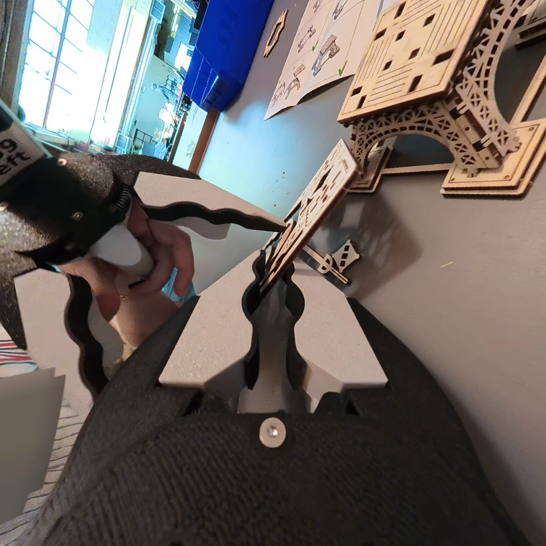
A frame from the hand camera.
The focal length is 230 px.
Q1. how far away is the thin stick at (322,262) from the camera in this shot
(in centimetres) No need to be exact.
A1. 14

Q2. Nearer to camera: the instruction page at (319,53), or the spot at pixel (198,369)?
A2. spot at pixel (198,369)

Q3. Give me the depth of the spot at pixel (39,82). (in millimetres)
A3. 4030

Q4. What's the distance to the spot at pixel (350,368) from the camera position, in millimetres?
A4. 67

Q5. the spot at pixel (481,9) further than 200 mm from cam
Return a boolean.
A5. false

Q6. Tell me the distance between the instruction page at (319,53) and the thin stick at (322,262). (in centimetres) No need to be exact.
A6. 21

